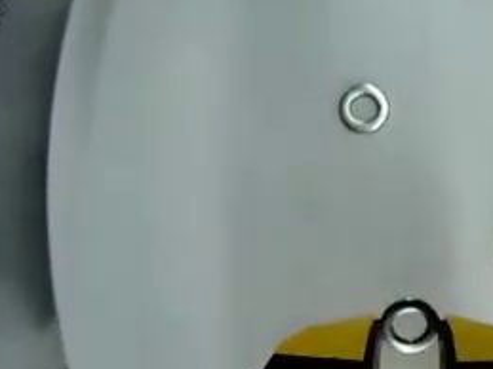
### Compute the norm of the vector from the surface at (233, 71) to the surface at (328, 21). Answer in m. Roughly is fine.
0.05m.

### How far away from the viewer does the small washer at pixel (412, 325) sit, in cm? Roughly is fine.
12cm.

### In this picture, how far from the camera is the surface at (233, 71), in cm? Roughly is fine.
17cm.

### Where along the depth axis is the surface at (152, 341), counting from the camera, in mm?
174mm.

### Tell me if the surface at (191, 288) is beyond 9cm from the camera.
Yep.

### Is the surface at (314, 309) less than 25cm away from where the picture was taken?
Yep.

